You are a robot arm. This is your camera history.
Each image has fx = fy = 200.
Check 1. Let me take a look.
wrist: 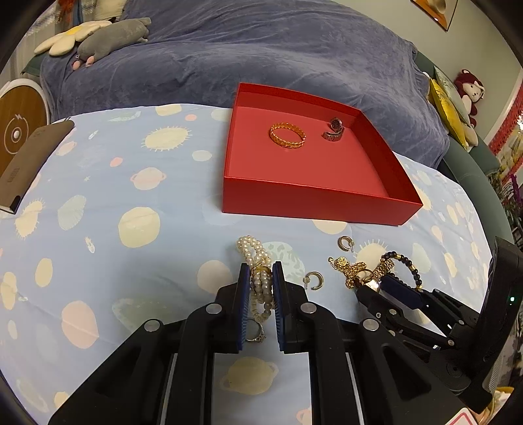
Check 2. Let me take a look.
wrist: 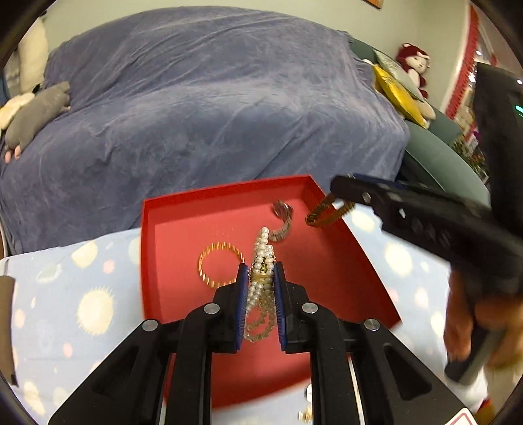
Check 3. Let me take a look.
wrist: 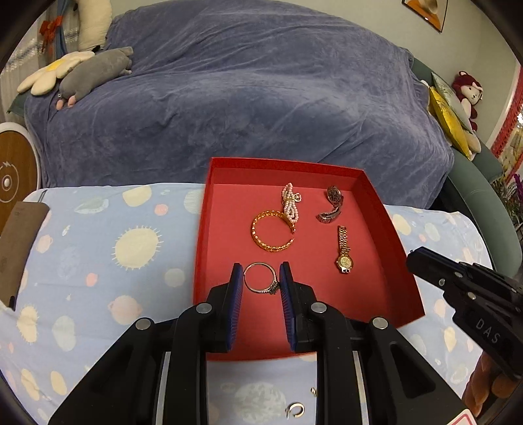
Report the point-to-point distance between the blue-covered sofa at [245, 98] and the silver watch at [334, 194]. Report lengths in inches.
18.8 inches
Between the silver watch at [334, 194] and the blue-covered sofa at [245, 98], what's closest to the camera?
The silver watch
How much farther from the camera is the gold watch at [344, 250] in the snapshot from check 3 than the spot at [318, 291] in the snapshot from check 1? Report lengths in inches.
3.1 inches
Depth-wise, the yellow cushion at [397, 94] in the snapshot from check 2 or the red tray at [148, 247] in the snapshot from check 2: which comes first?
The red tray
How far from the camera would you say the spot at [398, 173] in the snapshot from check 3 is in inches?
29.1 inches
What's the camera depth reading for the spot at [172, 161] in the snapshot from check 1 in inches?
8.7 inches
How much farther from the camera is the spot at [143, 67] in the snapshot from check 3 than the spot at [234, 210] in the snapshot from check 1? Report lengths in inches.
19.8 inches
